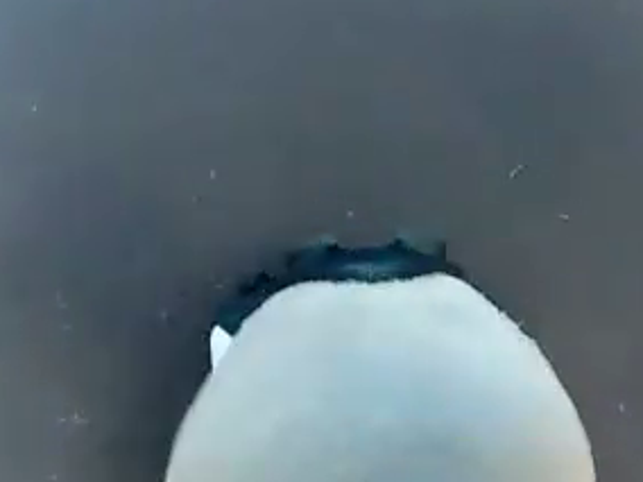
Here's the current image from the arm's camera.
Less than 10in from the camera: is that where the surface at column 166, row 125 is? Yes.
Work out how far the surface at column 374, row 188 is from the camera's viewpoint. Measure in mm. 159mm.
